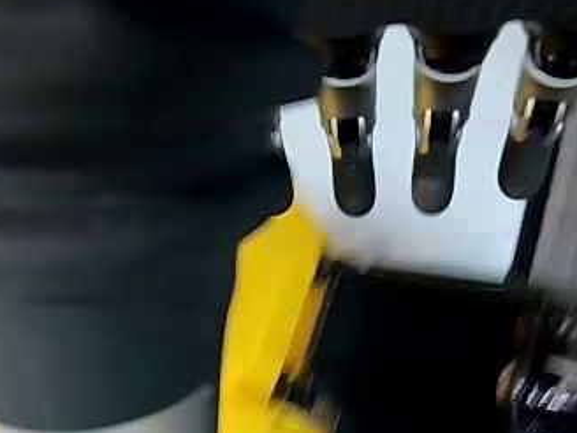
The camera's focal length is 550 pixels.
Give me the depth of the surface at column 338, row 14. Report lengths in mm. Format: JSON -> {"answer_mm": 68}
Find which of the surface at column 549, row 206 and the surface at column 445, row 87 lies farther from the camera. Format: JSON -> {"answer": "surface at column 549, row 206"}
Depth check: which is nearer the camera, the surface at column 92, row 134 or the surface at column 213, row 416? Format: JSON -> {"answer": "surface at column 92, row 134"}
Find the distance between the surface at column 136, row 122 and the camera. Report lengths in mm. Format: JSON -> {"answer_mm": 47}
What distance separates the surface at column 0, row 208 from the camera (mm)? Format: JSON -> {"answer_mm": 48}
